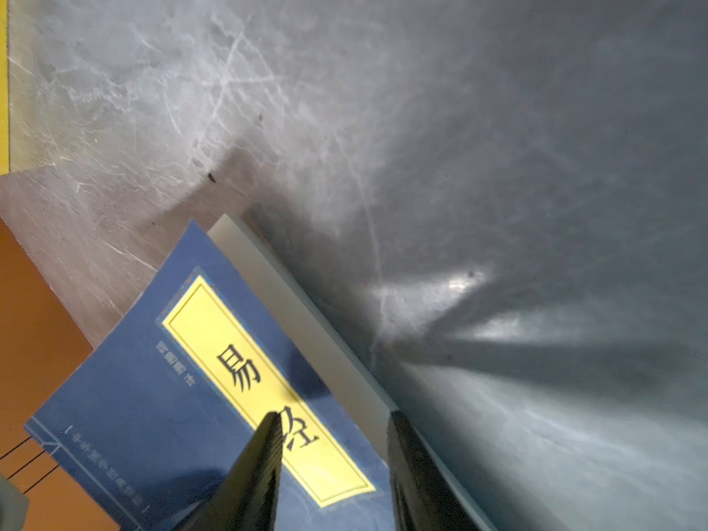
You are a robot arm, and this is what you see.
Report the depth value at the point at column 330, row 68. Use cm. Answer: It's about 7.8 centimetres away.
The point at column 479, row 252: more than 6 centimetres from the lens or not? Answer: Yes.
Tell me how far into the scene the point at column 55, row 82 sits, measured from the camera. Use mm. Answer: The camera is 158 millimetres from the point at column 55, row 82.
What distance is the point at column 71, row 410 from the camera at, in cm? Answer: Around 12.8 centimetres.
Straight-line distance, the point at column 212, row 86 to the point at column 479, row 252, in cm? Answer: Close to 10.2 centimetres.
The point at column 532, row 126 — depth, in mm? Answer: Close to 63 millimetres.
